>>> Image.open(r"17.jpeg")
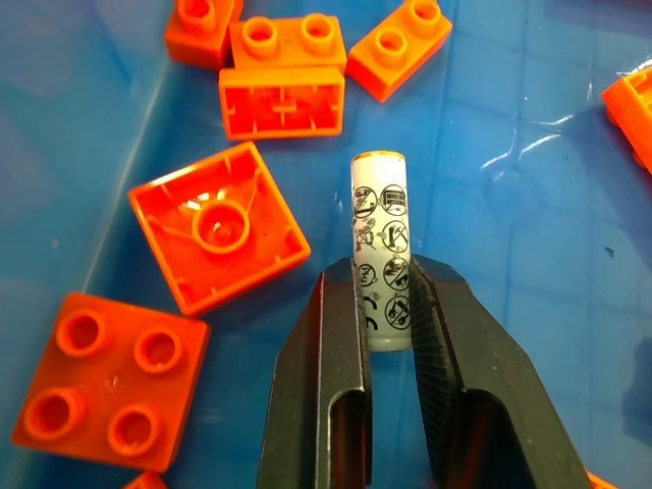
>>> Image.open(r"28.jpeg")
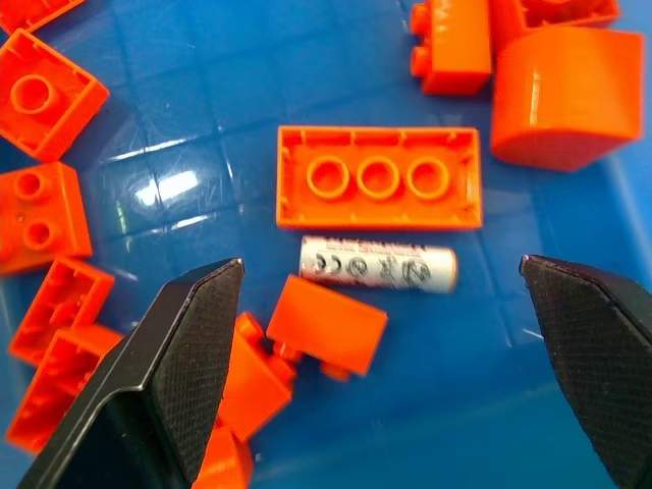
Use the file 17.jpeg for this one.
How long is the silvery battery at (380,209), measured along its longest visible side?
Probably 51 millimeters.

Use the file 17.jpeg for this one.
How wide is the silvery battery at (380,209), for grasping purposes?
Something like 14 millimeters.

